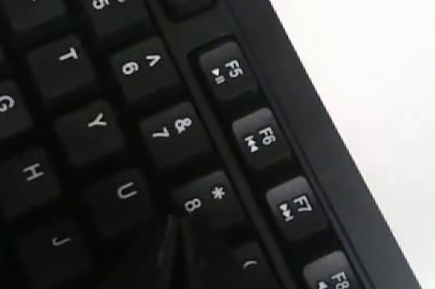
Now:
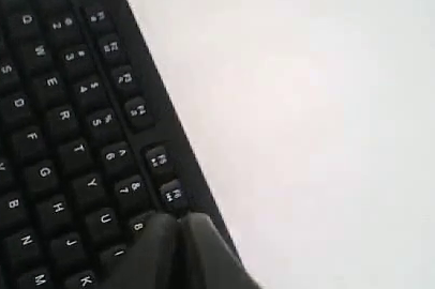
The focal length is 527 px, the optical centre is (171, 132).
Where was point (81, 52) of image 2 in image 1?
out of view
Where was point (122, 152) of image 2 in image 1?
[153, 60]
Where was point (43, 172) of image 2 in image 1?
[1, 105]
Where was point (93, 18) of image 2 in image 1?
out of view
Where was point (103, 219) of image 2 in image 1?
[122, 193]
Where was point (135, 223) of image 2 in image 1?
[187, 198]
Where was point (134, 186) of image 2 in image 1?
[180, 125]
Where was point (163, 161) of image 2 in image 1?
[236, 72]
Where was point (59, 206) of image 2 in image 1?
[35, 169]
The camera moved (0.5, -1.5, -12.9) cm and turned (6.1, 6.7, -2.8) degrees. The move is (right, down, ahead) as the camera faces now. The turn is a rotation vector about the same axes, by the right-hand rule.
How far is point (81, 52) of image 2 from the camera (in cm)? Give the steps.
Same point in image 1: out of view, so can't triangulate
Depth by eye ≈ 27.1 cm
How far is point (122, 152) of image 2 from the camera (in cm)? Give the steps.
Same point in image 1: (153, 60)
Lens distortion: small
With the camera's turn undone = (153, 60) rotated by (-6.1, -6.7, 2.8) degrees = (93, 114)
Disparity in y = 114 - 152 = -38 px
Pixels from centre = 114 - 132 = -18 px
Depth = (focal length · move down - pixels from centre · move ahead) / disparity = (527 · (-1.5) - (-18) · (-12.9)) / (-38) = (-790.5 - 232.2) / (-38) = -1022.7 / (-38) = 26.9 cm
